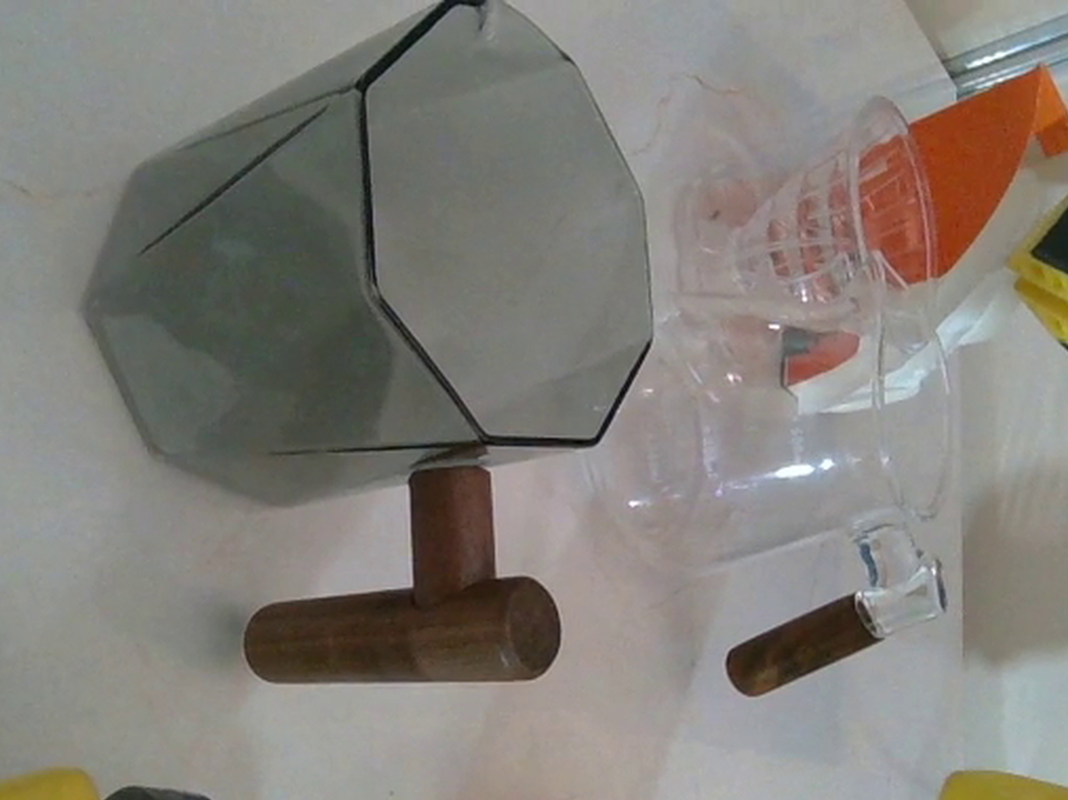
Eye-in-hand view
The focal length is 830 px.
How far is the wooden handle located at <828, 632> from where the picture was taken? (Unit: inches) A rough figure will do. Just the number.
12
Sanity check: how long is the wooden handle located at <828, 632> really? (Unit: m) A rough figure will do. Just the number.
0.06
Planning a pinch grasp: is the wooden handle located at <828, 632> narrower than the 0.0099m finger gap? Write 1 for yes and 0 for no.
0
